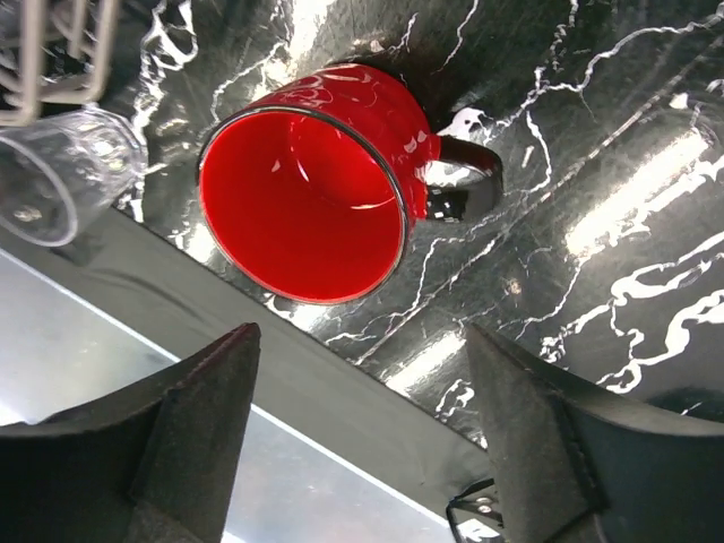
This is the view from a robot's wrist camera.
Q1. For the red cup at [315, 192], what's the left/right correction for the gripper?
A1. left by 2.7 cm

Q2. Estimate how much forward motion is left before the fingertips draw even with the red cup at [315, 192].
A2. around 11.7 cm

